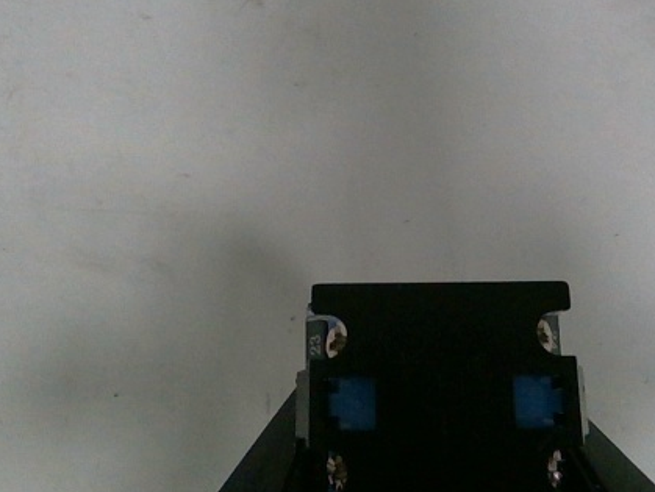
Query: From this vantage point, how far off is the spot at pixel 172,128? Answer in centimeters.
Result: 16.6
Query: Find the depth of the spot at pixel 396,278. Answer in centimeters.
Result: 15.4
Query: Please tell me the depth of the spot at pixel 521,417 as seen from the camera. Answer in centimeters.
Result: 8.0
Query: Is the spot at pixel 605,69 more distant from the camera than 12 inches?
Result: No.
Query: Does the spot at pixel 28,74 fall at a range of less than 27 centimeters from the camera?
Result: Yes.
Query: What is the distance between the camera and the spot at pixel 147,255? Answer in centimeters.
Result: 15.7
